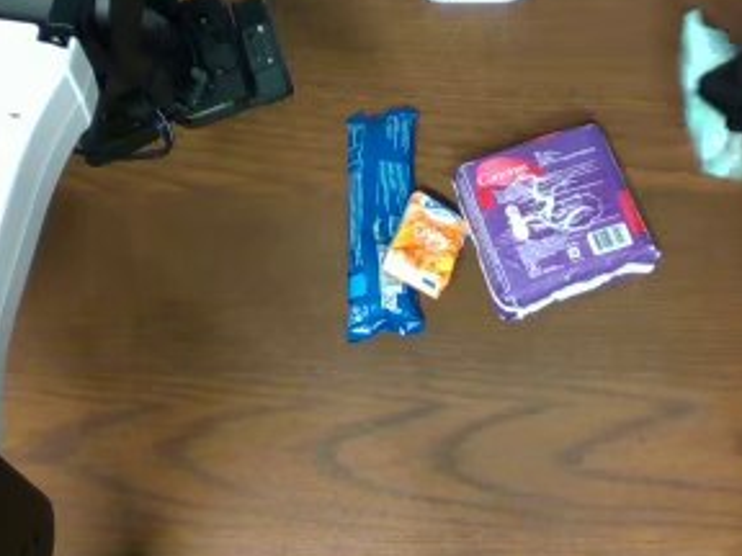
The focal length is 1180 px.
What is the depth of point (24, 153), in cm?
48.3
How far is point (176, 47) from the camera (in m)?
0.65
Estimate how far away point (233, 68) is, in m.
0.68
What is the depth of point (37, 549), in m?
0.50
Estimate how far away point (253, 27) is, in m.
0.71
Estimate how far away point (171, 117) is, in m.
0.69
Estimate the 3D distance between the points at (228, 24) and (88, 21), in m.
0.17
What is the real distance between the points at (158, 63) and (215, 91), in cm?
5.2
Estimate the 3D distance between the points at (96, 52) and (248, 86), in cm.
15.9
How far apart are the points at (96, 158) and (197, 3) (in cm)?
11.7
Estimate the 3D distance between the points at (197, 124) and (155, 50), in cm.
7.7
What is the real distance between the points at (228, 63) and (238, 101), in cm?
2.3
